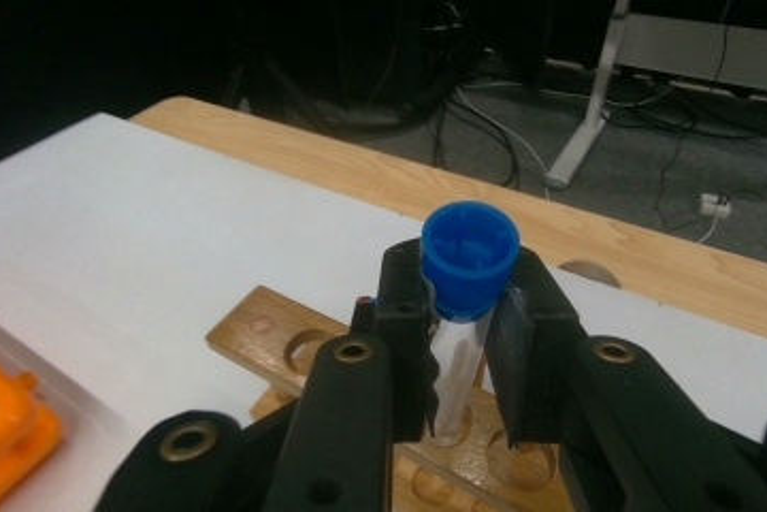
> Does the blue cap seen at x=469, y=240 stretch wider than 30mm?
no
